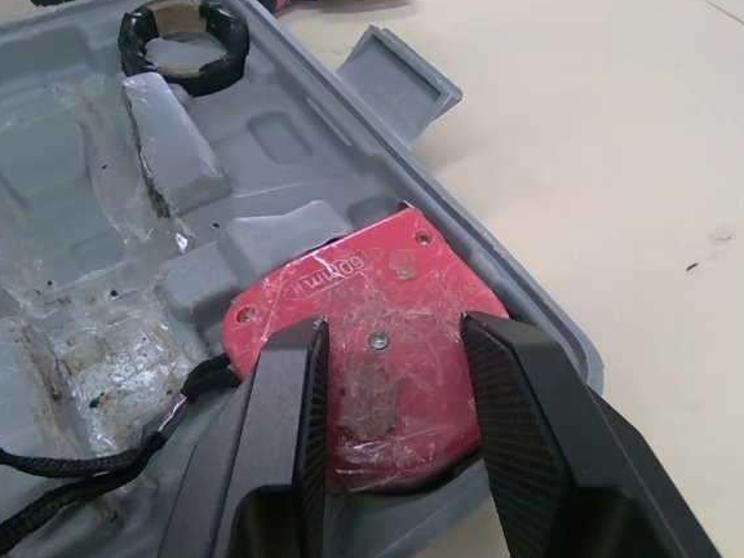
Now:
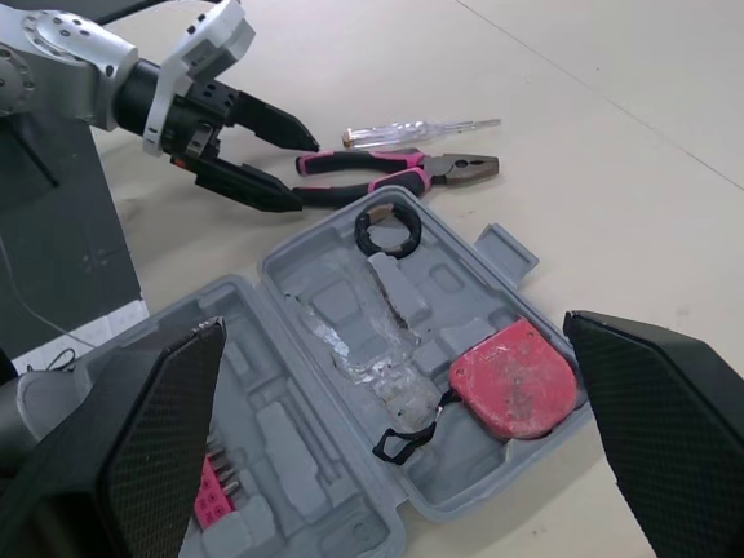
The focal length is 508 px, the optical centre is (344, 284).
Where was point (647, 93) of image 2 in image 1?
out of view
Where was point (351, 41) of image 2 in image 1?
out of view
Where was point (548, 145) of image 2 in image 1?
out of view
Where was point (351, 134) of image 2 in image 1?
out of view
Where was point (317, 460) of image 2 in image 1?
out of view
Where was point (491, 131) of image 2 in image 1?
out of view
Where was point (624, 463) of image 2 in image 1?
on the gripper
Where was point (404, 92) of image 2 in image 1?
out of view
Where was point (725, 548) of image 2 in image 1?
on the gripper
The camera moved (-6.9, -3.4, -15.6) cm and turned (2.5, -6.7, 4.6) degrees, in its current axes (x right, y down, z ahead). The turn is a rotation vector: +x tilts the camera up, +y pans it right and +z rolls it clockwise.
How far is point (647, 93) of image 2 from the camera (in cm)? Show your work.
Same point in image 1: out of view, so can't triangulate
Estimated depth: about 38.7 cm
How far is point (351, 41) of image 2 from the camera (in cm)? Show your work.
Same point in image 1: out of view, so can't triangulate
Estimated depth: about 49.2 cm
